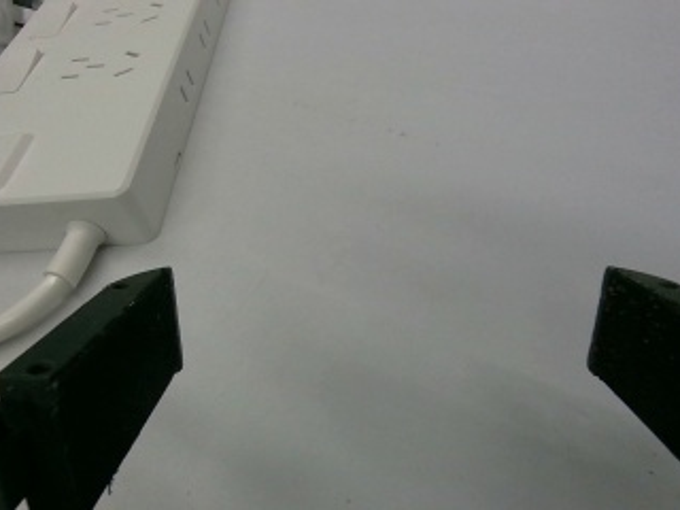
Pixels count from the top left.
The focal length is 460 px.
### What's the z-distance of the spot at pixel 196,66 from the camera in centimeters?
21.3

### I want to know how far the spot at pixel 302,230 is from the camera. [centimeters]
15.9

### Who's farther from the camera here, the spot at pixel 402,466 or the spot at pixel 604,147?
spot at pixel 604,147

